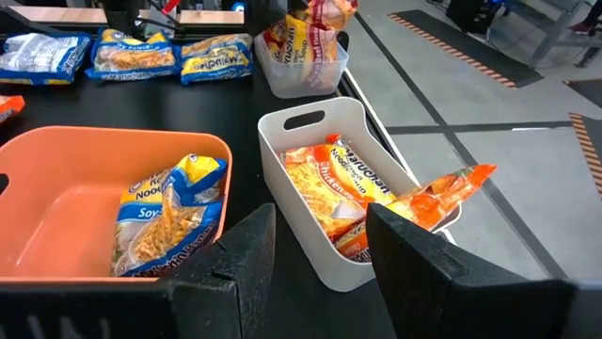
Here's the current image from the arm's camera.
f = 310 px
In the picture, would the blue-and-yellow packet located at x=218, y=56 be moved right or left to get to the orange ramen packet located at x=337, y=183?
right
is the blue-and-yellow packet located at x=218, y=56 farther from the camera than the white bin located at x=343, y=274 or closer? one word please
farther
To get the blue-and-yellow packet located at x=218, y=56 over to the white bin located at x=343, y=274, would it have to go right or left in the image?
right
Is the blue-and-yellow packet located at x=218, y=56 thinner than 18 centimetres in width? Yes or no?
Yes.
in terms of distance from the camera, is the orange ramen packet located at x=337, y=183 farther or closer than the blue-and-yellow packet located at x=218, y=56?
closer
Up or down: where is the blue-and-yellow packet located at x=218, y=56 in the image relative to the white bin located at x=343, y=274?
up
